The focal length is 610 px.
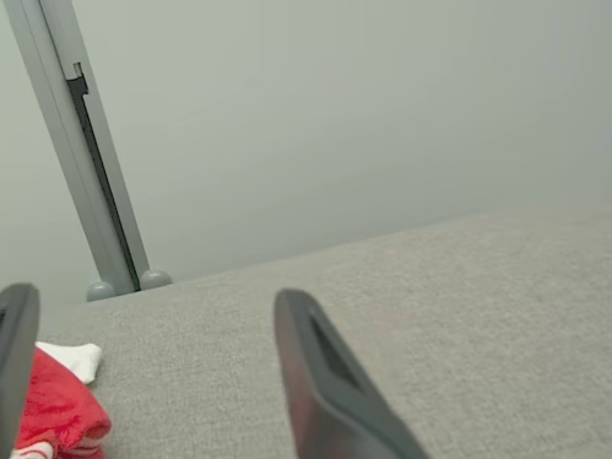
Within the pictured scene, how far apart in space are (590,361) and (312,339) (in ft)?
0.779

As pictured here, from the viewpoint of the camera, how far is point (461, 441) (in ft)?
0.841

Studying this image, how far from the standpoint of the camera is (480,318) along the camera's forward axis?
334 mm

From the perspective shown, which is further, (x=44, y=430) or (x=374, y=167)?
(x=374, y=167)

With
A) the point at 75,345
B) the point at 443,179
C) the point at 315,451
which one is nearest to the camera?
the point at 315,451

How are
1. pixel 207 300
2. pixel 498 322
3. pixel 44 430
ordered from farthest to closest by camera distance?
pixel 207 300
pixel 498 322
pixel 44 430

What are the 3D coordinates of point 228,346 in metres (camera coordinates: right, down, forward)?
(-0.043, 0.066, 0.335)

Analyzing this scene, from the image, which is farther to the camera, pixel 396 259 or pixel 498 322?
pixel 396 259

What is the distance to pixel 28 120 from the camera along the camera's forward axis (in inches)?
24.28

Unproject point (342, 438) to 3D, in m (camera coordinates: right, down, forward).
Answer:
(0.005, 0.028, 0.081)

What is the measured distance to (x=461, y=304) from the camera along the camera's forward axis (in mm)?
350

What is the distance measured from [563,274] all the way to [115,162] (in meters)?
0.463

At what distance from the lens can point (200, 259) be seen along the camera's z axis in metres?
0.718

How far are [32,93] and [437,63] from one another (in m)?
0.427

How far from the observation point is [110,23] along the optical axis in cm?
59.9

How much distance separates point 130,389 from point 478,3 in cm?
53.9

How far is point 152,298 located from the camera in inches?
16.32

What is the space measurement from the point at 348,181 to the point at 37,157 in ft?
1.158

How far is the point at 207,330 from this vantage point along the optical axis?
1.164ft

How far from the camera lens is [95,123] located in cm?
63.4

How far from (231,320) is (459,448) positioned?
0.514ft

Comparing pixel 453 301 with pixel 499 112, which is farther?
pixel 499 112

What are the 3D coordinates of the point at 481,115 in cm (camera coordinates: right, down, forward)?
(18.1, -12.1, 71.1)
